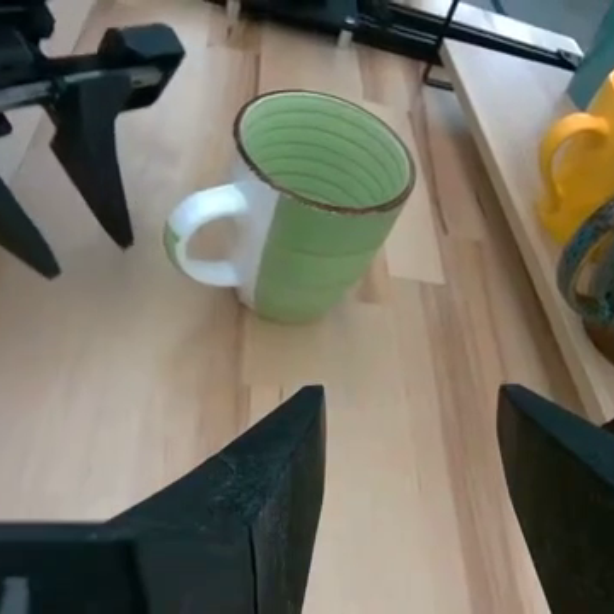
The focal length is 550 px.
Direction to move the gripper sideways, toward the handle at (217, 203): left.
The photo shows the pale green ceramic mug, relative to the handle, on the right.
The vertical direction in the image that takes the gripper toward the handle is up.
